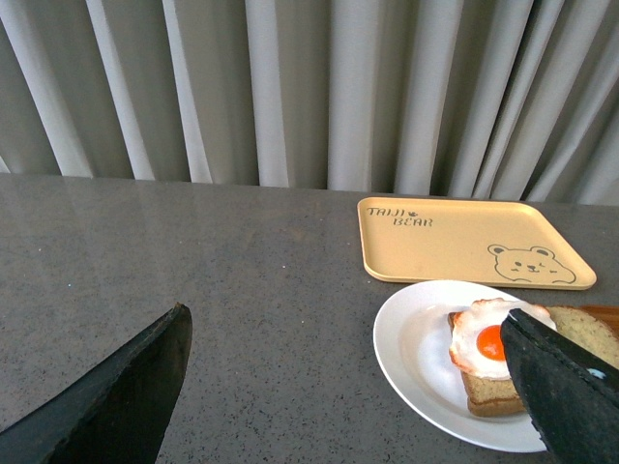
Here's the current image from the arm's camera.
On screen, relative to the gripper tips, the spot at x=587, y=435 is lower.
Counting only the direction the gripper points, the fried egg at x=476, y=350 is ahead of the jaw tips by 18.5 cm.
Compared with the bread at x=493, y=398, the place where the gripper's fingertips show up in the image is higher.
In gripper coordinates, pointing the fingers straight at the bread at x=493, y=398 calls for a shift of 15.2 cm right and 21.9 cm down.
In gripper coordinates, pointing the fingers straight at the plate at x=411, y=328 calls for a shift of 10.1 cm right and 22.1 cm down.
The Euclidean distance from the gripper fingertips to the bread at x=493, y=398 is 30.1 cm.
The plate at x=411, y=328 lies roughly 33.5 cm from the fingertips.
